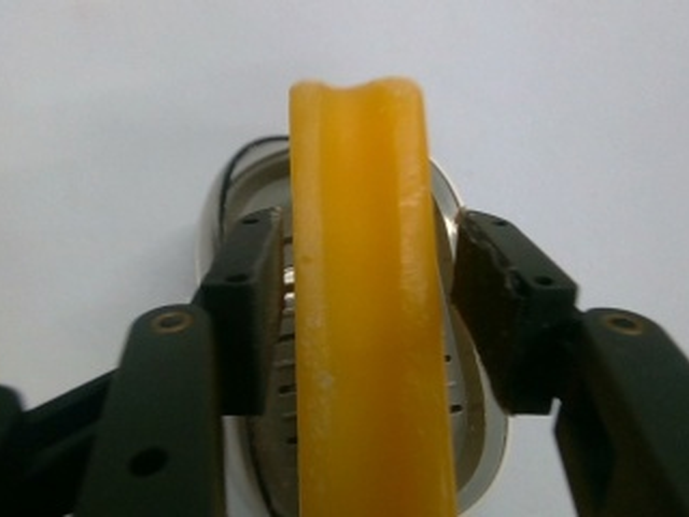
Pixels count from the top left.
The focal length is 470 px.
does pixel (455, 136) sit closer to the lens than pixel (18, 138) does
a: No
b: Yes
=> a
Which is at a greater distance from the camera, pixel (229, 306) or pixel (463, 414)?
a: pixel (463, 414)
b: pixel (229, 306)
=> a
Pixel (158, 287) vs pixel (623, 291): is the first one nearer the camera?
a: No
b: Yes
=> b
